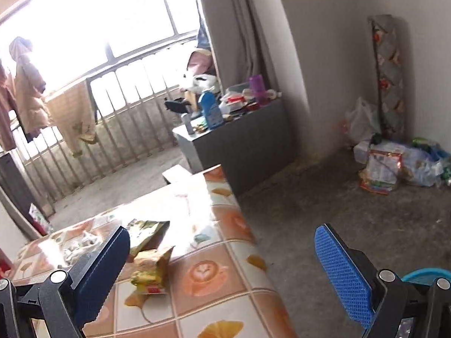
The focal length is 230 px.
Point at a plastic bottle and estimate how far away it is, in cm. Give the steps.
Location: (210, 108)
Opposite edges: (203, 92), (217, 127)
Apparent size = sqrt((217 - 203)^2 + (127 - 92)^2) = 38 px
Physical size: about 17.7 cm
Distance from the camera = focal length * physical size / apparent size = 230 * 17.7 / 38 = 107.1 cm
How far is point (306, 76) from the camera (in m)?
1.071
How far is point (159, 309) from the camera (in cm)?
24.9
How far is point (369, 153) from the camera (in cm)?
98.8
